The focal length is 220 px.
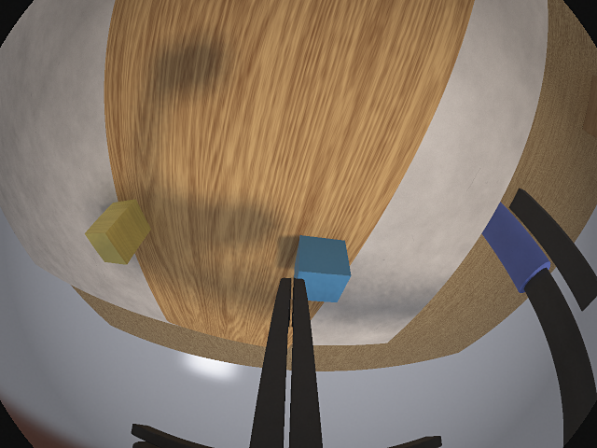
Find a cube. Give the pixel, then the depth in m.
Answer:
[323,267], 0.161 m

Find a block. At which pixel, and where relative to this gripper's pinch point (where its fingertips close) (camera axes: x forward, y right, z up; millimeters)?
(118, 231), offset (22, -155, 26)

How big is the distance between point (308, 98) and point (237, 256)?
15.7 centimetres

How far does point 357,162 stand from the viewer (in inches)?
5.63

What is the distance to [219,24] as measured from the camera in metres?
0.08

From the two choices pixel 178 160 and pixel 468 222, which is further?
pixel 468 222

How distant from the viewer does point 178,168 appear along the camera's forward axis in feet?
0.49

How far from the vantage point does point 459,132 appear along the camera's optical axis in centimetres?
11.9

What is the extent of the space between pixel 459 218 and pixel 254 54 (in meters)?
0.22

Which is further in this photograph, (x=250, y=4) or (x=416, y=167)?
(x=416, y=167)

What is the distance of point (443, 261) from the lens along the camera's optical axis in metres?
0.21

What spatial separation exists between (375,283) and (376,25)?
24.0 cm

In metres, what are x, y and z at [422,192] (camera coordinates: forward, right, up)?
(0.155, 0.101, 0.025)

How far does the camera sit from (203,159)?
0.14 metres

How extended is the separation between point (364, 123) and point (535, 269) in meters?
0.41

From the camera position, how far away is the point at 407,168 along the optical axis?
0.14m

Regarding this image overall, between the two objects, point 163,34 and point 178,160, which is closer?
point 163,34

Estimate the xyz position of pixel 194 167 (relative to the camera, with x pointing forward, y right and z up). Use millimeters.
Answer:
(148, -79, 43)

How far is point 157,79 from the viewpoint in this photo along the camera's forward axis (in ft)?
0.34
